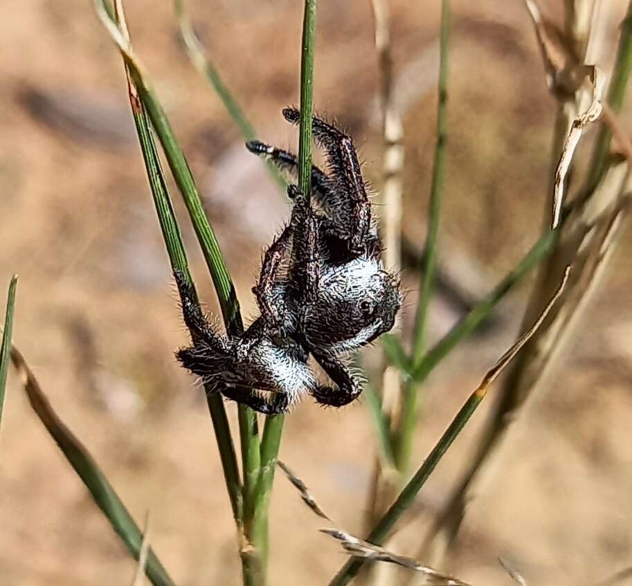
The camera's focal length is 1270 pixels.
(1) Distance of the dry grass stalk at (574, 140) relative to the green grass blade at (195, 214)?
Solution: 2 cm
(2) At what distance from the camera does the thin green stem at (485, 306) appear?
[1] 5 cm [2] 7 cm
Solution: 2
